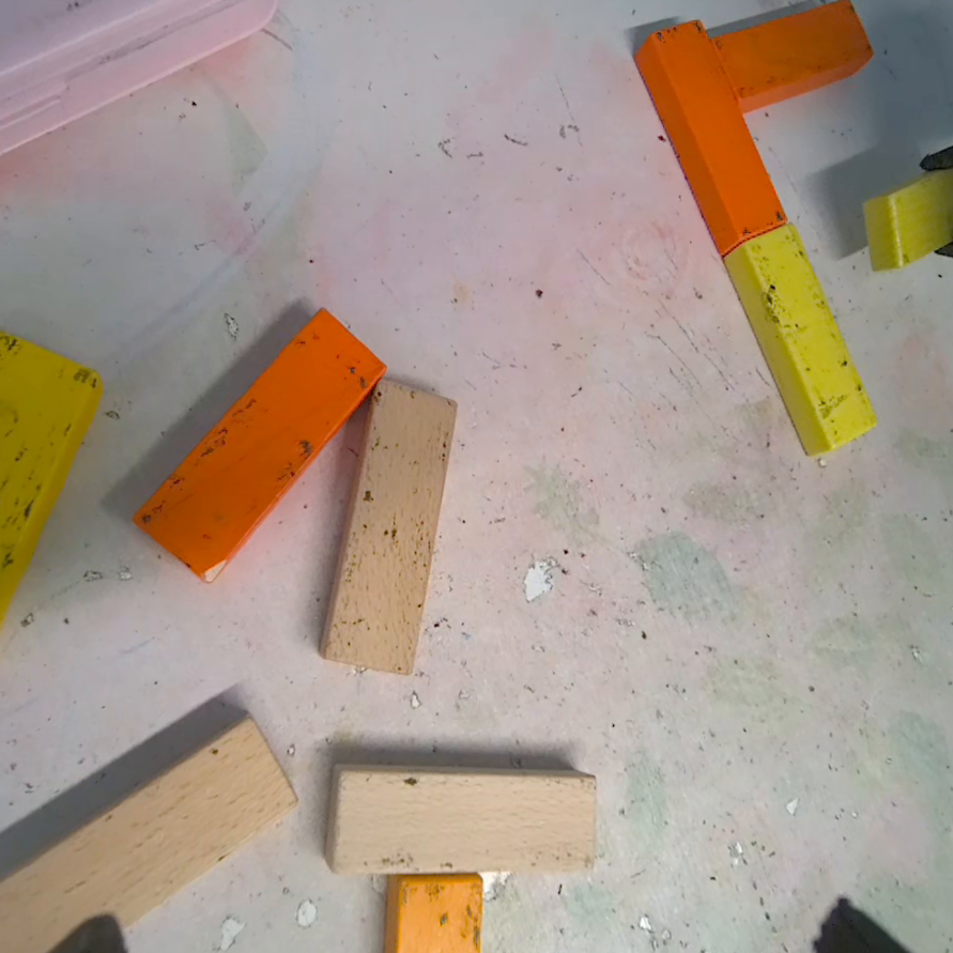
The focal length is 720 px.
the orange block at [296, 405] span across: 0.028 m
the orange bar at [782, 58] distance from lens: 0.314 m
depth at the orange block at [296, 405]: 0.230 m
